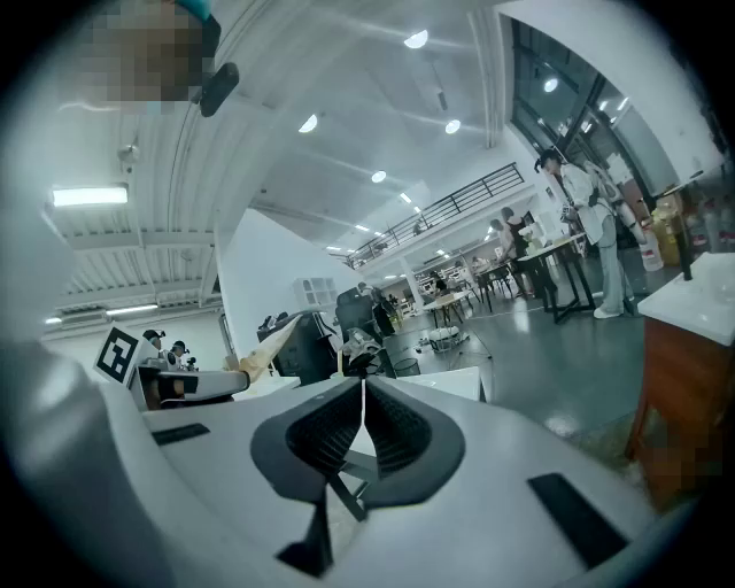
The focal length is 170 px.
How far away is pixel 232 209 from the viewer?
1.662 meters

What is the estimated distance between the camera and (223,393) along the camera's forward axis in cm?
13.6

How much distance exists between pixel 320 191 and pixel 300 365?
19.321 feet

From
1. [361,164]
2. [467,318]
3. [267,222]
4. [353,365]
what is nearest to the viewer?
[353,365]

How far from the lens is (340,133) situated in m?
3.864

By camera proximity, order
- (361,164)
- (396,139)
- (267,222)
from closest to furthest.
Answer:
(267,222)
(396,139)
(361,164)

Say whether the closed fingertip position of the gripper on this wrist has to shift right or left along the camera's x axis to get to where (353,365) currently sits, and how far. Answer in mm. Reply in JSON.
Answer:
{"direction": "left", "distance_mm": 108}

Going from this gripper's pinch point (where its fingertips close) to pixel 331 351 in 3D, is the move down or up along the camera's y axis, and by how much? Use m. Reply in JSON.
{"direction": "down", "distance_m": 0.701}

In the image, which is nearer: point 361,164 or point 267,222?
point 267,222

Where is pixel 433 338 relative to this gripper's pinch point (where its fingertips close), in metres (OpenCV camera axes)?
(0.916, 0.591, 2.070)

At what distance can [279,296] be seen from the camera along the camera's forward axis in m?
2.970

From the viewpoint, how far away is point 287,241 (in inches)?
147.33

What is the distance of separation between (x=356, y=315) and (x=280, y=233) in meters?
2.908

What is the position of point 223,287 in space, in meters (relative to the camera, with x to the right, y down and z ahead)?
(-1.751, -0.027, 1.794)

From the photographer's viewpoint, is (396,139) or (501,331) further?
(396,139)

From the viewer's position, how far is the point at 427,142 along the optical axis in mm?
4531

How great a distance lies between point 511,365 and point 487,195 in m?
5.967

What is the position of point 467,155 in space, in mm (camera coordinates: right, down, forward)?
(3757, -4919, 4847)

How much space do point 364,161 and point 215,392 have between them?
6.453 meters

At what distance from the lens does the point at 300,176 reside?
4.818 metres

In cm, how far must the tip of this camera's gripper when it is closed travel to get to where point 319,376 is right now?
194.5

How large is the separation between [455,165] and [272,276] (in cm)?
707.8

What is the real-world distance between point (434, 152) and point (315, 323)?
6.637 metres

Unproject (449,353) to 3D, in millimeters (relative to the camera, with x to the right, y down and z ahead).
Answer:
(1041, 782, 1950)

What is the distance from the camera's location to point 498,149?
13.421ft

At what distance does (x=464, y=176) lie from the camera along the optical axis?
5123 mm

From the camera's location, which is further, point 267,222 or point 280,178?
point 280,178
